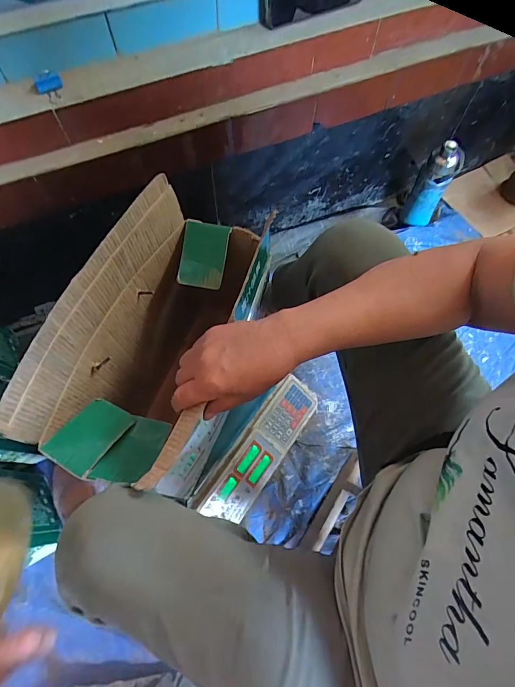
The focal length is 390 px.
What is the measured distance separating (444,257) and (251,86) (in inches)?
18.49

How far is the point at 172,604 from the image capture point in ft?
1.026

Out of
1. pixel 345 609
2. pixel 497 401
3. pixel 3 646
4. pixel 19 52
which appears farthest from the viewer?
pixel 19 52

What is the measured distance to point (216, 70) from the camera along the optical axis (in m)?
0.557

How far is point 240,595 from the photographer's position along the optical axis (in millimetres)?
332

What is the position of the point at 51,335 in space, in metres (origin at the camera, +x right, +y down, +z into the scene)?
(-0.215, -0.009, 0.412)

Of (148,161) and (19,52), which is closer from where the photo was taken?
(19,52)

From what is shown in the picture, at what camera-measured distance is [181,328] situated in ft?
2.304

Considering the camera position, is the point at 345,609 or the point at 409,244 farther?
the point at 409,244

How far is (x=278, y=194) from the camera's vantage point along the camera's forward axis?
100.3cm

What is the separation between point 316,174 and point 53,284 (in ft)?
1.953

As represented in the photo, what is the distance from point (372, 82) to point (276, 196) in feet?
1.332

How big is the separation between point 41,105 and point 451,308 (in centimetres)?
53.5

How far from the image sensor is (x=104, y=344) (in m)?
0.523

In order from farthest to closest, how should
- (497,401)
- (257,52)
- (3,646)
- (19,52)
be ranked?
(257,52) > (19,52) > (497,401) > (3,646)

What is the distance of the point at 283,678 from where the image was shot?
0.316 metres

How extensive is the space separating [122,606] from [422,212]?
921 mm

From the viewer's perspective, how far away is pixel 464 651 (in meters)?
0.203

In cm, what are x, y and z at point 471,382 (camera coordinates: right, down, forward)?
(23.7, 4.3, 43.6)

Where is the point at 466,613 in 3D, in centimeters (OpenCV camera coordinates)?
(11.4, 14.7, 21.5)

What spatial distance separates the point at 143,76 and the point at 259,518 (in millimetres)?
741

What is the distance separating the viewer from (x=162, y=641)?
0.312 m
